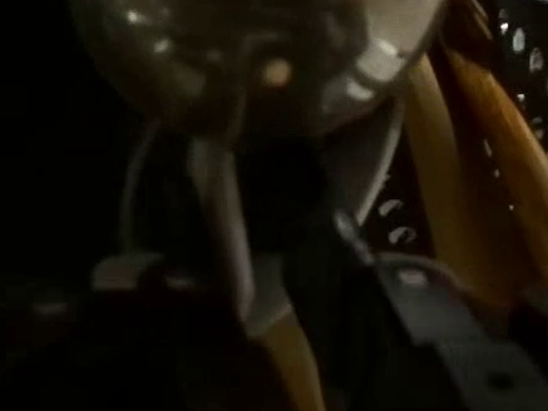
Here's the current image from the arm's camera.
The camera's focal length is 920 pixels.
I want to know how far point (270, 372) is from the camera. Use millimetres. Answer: About 103 millimetres.
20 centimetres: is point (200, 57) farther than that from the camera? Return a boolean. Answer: False
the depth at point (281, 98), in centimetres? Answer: About 12 centimetres.
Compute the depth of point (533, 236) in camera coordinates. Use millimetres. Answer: About 222 millimetres.
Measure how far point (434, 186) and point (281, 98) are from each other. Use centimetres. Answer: About 13 centimetres.
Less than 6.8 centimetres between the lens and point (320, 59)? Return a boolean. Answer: False
